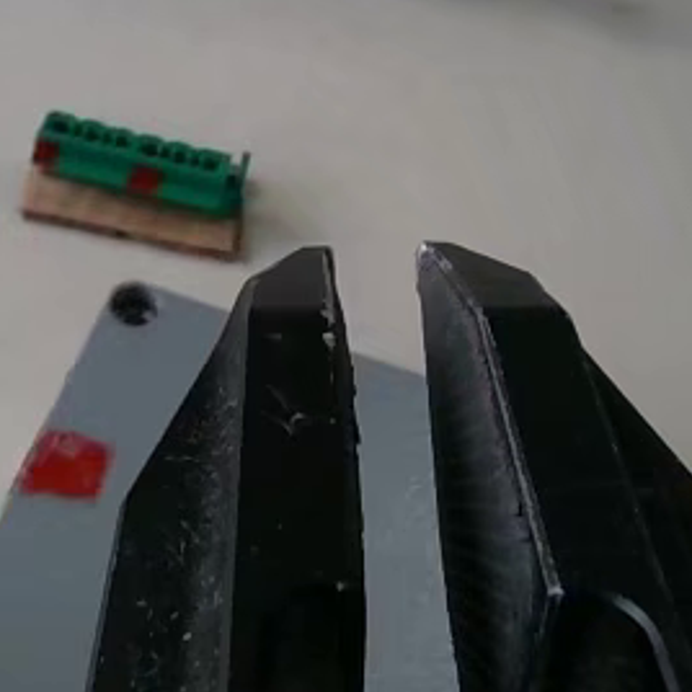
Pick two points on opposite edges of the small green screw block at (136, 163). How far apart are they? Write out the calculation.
Physical span ≈ 4.8 cm
Endpoints: (37, 141), (244, 187)
Span in pixels = √((244 - 37)² + (187 - 141)²) = 212 px
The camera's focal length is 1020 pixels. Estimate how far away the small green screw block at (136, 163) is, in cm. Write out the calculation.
Depth = focal length × physical span / span in pixels = 1020 × 4.8 / 212 = 23.1 cm
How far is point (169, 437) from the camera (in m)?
0.074
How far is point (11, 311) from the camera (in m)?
0.218
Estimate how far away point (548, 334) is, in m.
0.076
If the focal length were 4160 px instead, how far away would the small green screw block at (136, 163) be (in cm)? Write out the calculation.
Depth = focal length × physical span / span in pixels = 4160 × 4.8 / 212 = 94.2 cm
